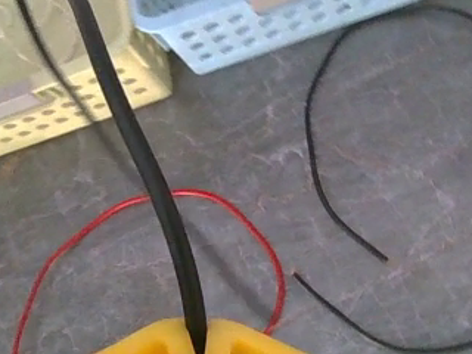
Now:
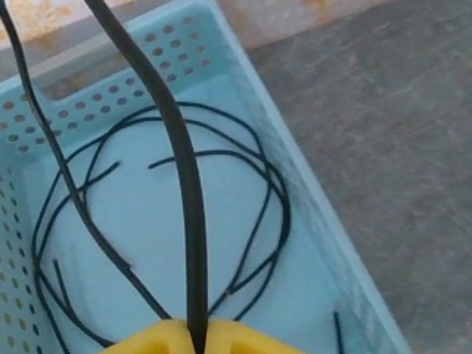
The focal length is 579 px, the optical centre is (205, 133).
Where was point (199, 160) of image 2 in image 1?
out of view
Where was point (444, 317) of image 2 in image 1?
out of view
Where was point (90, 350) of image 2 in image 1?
out of view
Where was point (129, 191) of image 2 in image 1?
out of view
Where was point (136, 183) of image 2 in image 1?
out of view
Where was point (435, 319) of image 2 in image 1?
out of view
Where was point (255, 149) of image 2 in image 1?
out of view
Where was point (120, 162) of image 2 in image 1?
out of view
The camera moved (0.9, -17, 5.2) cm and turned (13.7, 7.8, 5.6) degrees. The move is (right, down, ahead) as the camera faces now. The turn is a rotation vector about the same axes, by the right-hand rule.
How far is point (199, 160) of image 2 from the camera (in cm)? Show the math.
Match in image 1: out of view, so can't triangulate
Depth by eye: about 43.7 cm
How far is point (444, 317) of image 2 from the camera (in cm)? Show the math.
Match in image 1: out of view, so can't triangulate
Depth by eye: about 33.9 cm
